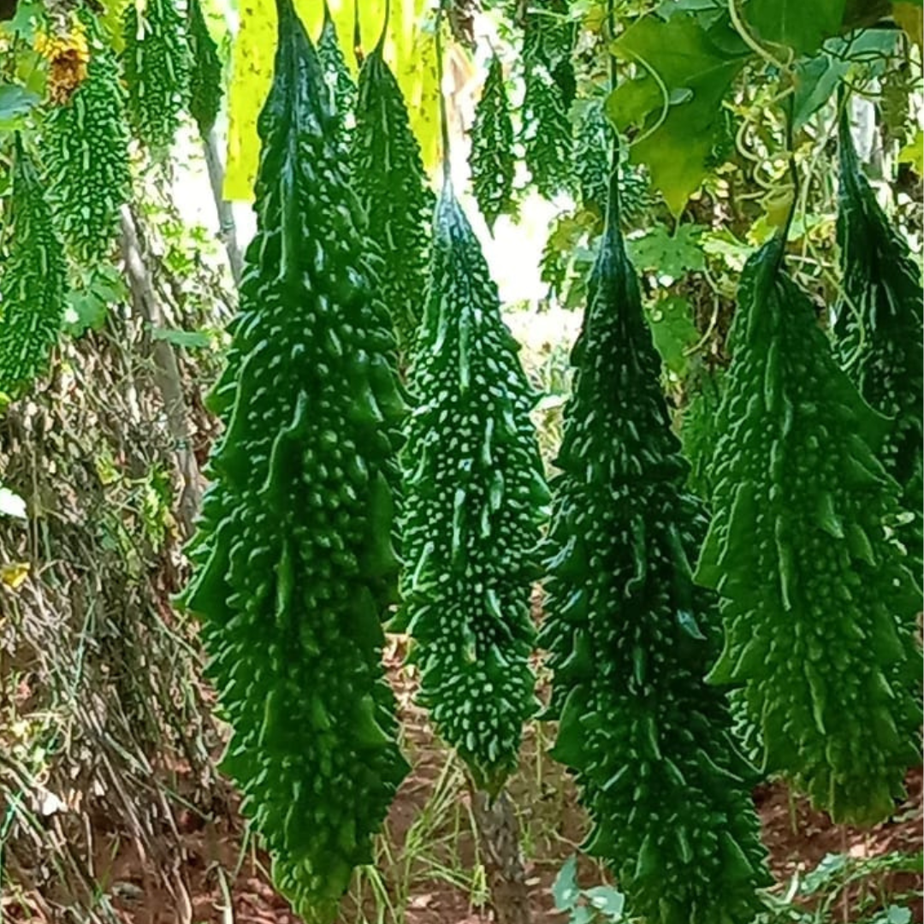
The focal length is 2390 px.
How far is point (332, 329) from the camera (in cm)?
75.3
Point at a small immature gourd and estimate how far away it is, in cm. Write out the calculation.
Pixel: (470, 510)
Edge pixels: (447, 186), (483, 787)
Size in pixels = √((483 - 447)² + (787 - 186)²) = 602 px
Actual size ≈ 21.4 cm
Distance = focal length × actual size / size in pixels = 2390 × 21.4 / 602 = 85.0 cm
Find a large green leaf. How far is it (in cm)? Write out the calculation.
Pixel: (676, 95)
Edge pixels: (668, 206), (684, 12)
Size in pixels = √((684 - 668)² + (206 - 12)²) = 195 px
Actual size ≈ 6.9 cm
Distance = focal length × actual size / size in pixels = 2390 × 6.9 / 195 = 84.6 cm
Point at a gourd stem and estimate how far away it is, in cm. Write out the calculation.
Pixel: (792, 173)
Edge pixels: (781, 262), (792, 93)
Size in pixels = √((792 - 781)² + (262 - 93)²) = 169 px
Actual size ≈ 5.7 cm
Distance = focal length × actual size / size in pixels = 2390 × 5.7 / 169 = 80.6 cm
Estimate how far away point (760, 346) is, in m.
0.769
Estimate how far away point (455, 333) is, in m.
0.856
